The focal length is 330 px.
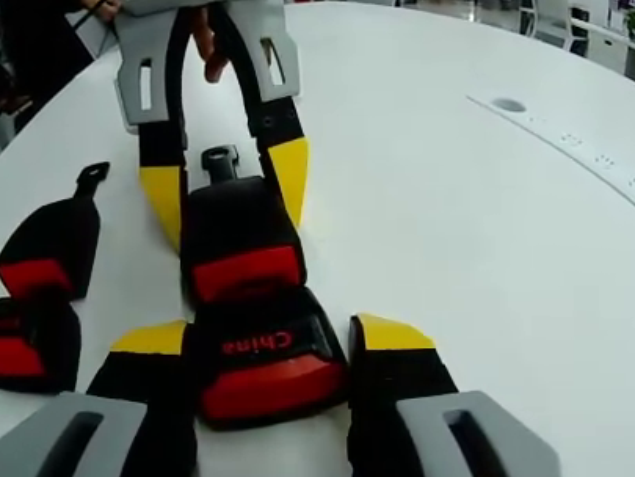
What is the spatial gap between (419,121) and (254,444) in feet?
0.90

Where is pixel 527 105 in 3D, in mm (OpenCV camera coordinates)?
(247, -132, 301)

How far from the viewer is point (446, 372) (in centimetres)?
8.0

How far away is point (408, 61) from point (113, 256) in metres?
0.45

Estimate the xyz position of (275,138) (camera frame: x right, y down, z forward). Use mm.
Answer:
(-21, -50, 162)

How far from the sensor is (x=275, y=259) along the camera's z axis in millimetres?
131

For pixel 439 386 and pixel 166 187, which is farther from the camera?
pixel 166 187

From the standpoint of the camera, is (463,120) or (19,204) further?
(463,120)

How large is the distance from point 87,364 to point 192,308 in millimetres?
57

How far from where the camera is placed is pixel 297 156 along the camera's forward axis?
0.550ft

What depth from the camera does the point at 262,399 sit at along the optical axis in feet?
0.31

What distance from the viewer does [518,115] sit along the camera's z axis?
28.4 centimetres

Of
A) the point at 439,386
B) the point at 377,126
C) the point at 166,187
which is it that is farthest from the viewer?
the point at 377,126

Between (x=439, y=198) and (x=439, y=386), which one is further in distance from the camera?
(x=439, y=198)

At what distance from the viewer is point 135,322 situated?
13.3 centimetres

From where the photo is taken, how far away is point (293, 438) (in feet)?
0.33

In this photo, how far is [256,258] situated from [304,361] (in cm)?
4.7

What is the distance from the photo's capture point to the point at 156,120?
0.14m

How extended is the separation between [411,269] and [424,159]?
10.6cm

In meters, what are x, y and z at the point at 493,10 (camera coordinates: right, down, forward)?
(3.380, -3.728, 4.257)

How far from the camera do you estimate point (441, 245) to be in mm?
168

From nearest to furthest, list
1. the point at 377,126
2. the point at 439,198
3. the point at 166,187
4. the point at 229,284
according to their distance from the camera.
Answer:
1. the point at 229,284
2. the point at 166,187
3. the point at 439,198
4. the point at 377,126

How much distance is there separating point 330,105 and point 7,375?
33.1cm
